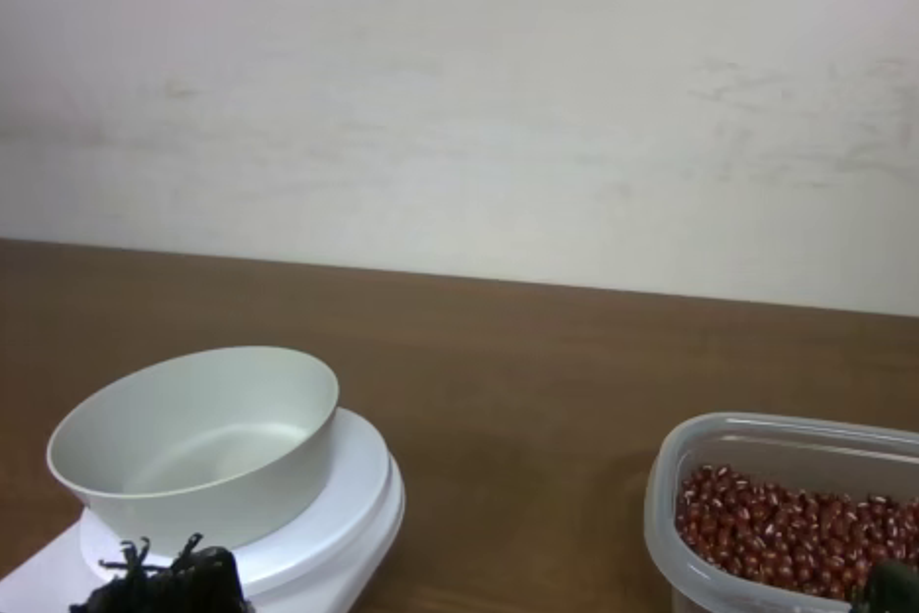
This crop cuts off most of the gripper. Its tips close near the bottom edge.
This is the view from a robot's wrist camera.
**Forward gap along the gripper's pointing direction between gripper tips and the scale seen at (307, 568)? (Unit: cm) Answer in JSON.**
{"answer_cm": 14.1}

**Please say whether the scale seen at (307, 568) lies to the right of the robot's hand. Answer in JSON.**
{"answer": false}

